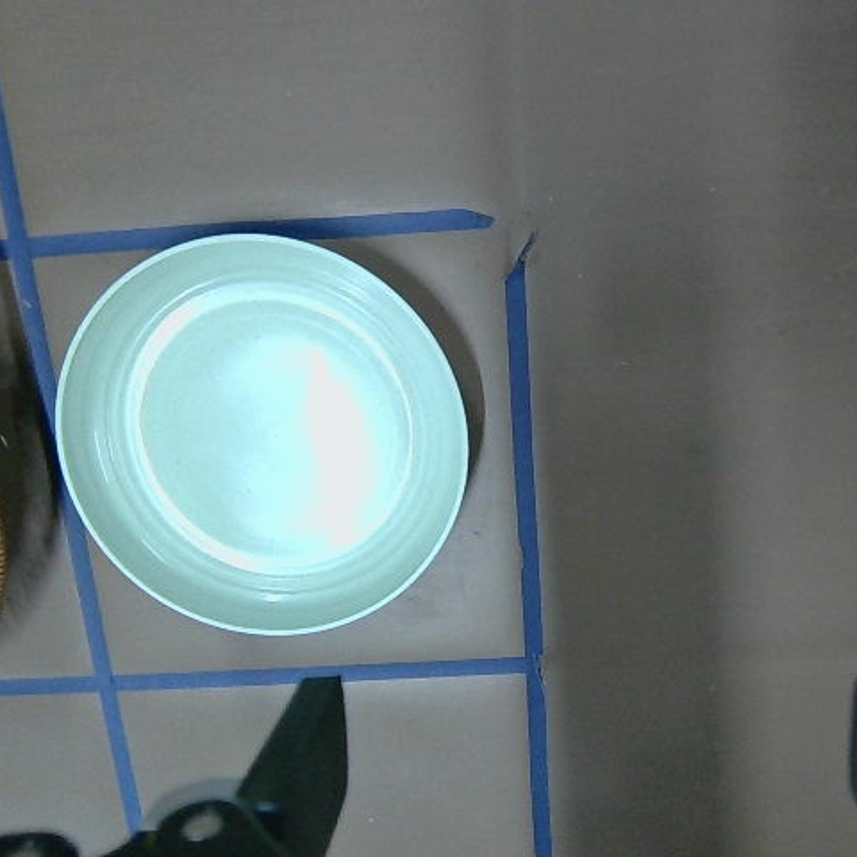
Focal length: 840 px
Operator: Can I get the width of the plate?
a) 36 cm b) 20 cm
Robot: b) 20 cm
